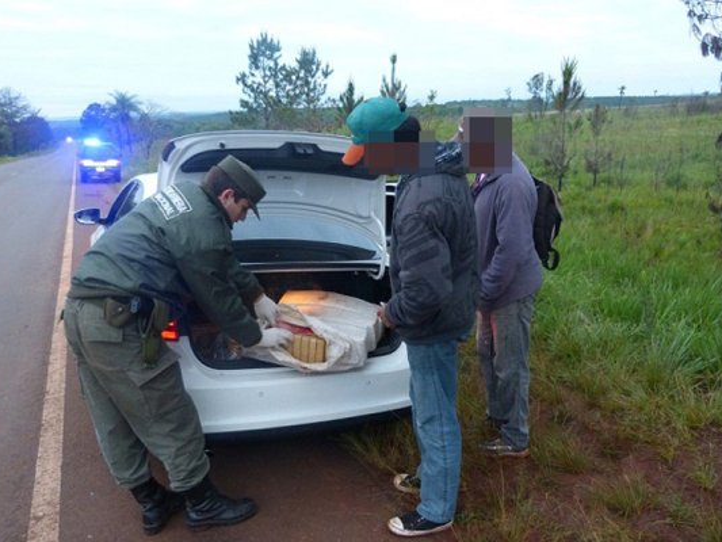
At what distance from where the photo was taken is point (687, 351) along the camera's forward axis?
395 centimetres

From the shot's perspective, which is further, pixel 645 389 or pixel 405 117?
pixel 645 389

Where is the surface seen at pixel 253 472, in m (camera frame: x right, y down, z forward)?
(-0.57, 1.07, 3.32)

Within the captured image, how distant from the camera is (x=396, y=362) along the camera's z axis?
3130 millimetres

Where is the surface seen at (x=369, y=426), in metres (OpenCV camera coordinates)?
(0.05, 0.89, 3.55)

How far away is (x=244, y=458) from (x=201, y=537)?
0.67 meters

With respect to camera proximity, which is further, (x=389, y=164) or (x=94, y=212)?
(x=94, y=212)

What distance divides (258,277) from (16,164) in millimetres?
42298

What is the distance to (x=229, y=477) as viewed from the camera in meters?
3.26

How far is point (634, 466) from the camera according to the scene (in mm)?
3075

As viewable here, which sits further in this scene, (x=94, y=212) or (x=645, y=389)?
(x=94, y=212)

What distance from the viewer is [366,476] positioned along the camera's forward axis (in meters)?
3.24

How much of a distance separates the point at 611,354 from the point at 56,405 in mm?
3684

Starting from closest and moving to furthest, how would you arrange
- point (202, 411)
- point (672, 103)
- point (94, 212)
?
point (202, 411)
point (94, 212)
point (672, 103)

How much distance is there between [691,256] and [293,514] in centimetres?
540

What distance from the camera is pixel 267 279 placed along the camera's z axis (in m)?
3.90

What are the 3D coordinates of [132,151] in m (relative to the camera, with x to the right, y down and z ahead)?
(-11.60, -6.08, 31.77)

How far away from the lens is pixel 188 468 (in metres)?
2.74

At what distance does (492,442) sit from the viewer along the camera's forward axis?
3325mm

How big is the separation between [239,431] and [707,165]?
14.3 m

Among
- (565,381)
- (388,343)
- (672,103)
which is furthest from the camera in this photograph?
(672,103)

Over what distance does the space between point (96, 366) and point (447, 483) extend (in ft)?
5.14

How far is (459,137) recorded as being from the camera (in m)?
2.74
